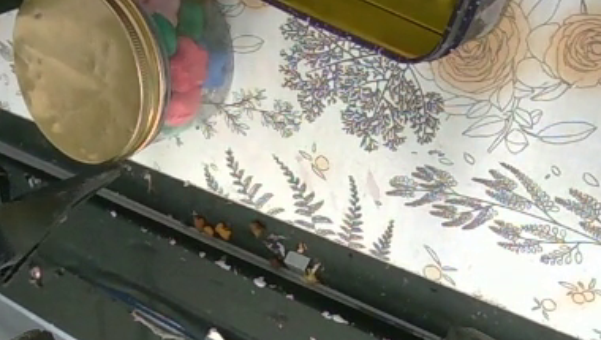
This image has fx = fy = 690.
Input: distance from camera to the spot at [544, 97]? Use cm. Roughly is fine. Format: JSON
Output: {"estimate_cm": 27}
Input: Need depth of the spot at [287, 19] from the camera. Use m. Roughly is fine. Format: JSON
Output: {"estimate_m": 0.32}
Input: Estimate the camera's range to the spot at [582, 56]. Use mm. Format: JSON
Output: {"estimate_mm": 261}
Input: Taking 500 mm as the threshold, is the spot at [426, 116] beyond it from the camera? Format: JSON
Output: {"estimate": false}
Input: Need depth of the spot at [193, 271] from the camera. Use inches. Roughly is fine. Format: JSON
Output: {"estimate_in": 16}
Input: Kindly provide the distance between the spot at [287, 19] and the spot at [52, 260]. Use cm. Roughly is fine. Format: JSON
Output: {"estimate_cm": 26}
